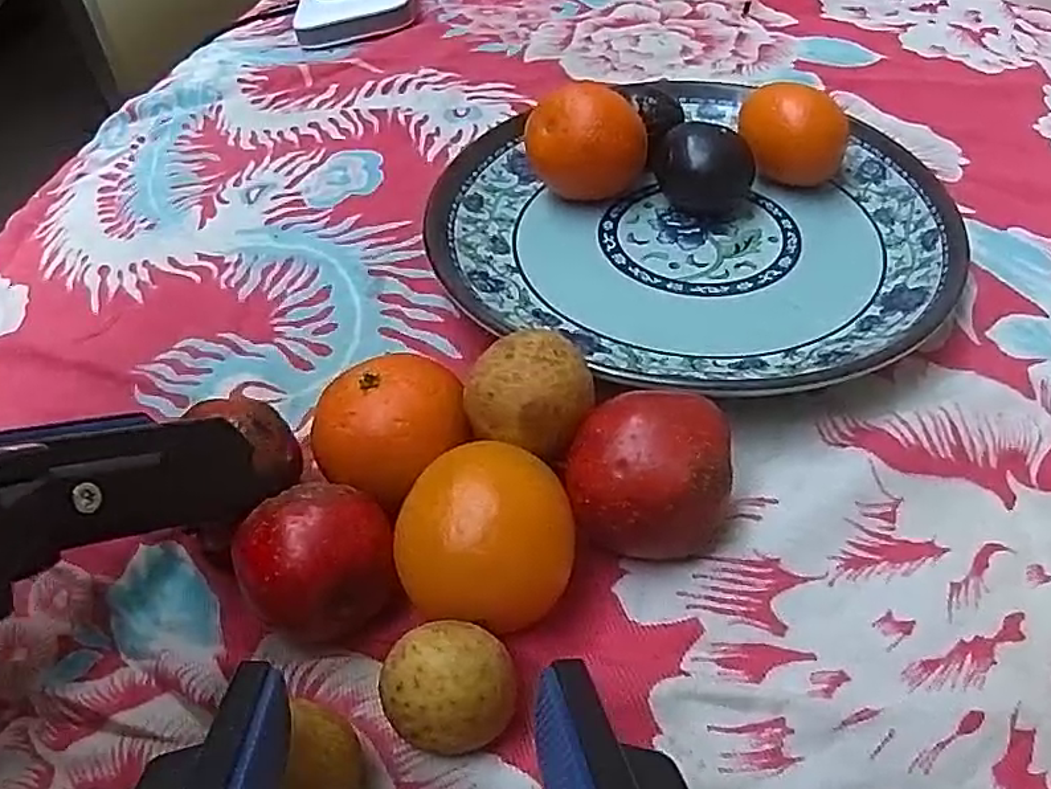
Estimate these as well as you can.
Q1. Quick check: width of the tan fruit located at x=449, y=687?
a: 11 mm
b: 6 mm
c: 22 mm
A1. c

Q2. I'd like the distance from the camera to the tan fruit located at x=449, y=687.
a: 65 mm
b: 126 mm
c: 34 mm
d: 18 mm
A2. b

